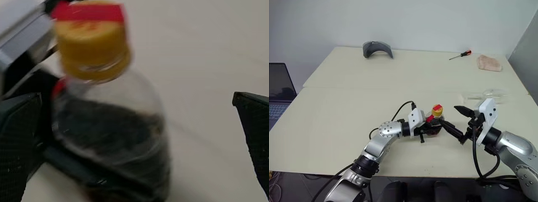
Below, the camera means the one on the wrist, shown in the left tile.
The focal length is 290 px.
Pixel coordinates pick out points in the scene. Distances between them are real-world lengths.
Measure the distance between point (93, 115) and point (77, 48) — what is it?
3.9cm

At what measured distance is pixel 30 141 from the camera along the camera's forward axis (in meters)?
0.090

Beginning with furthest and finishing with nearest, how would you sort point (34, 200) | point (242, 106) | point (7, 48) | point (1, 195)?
point (34, 200), point (7, 48), point (242, 106), point (1, 195)

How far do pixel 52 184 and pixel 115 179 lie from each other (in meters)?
0.121

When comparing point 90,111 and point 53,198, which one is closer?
point 90,111

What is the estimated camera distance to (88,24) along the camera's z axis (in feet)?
0.362

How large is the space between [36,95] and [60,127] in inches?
1.99

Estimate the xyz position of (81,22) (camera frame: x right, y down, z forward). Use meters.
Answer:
(-0.021, -0.032, 0.111)

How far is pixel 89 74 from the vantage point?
0.118 metres

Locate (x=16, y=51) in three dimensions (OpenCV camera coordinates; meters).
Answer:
(-0.059, -0.025, 0.138)

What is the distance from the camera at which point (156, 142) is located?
15.4 cm

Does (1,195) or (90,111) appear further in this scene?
(90,111)

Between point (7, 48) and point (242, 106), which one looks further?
point (7, 48)

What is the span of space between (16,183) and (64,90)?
6.7 cm

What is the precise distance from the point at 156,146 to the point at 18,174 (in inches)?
3.45

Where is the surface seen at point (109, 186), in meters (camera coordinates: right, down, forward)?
(-0.014, 0.048, 0.165)

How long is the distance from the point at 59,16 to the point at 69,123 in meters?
0.055

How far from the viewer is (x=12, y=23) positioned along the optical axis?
137 millimetres

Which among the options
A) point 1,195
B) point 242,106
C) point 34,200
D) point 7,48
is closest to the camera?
point 1,195

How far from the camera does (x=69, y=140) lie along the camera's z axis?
0.147 meters

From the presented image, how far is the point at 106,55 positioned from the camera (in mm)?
113

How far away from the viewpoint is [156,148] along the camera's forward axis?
0.509 feet

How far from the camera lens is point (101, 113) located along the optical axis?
5.36 inches
